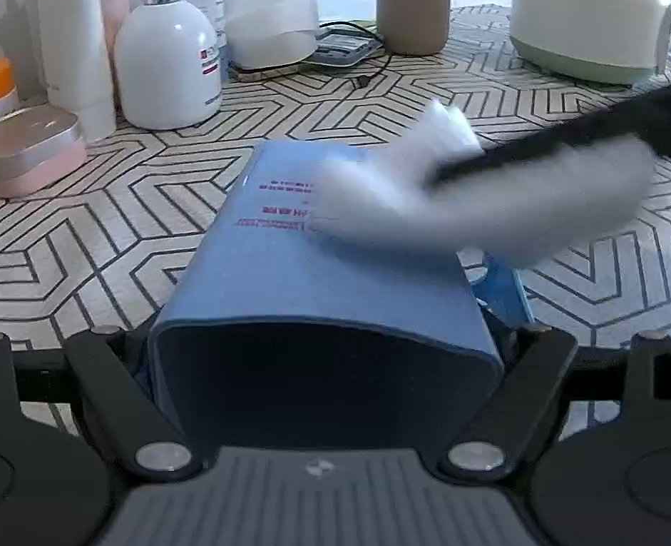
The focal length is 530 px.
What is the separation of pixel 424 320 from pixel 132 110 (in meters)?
0.306

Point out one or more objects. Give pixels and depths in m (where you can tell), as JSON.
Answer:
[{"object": "blue container", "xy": [319, 280], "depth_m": 0.111}, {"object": "pink tin", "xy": [26, 152], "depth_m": 0.267}, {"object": "patterned tablecloth", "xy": [26, 252], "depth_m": 0.235}, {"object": "white pump bottle", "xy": [169, 59], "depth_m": 0.319}, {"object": "white cloth", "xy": [454, 195]}]

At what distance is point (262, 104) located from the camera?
15.26 inches

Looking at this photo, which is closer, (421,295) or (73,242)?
(421,295)

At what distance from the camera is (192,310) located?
0.100 meters

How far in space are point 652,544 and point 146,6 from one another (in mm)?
375

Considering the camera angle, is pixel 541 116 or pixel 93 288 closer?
pixel 93 288

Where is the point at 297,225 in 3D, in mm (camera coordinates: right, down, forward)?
(-9, -11, 129)

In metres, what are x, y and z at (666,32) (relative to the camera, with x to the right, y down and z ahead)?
(0.316, -0.210, 0.394)

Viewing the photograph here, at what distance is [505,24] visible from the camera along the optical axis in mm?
614

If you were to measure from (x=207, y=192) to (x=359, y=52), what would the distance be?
0.748ft

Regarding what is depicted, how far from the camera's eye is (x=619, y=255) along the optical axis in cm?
24.0

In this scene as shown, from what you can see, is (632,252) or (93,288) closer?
(93,288)

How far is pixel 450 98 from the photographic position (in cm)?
39.9

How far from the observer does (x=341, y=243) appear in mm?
126

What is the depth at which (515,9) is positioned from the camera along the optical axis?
45.3 cm

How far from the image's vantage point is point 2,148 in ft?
0.870

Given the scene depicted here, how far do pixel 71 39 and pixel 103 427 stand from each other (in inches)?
12.08
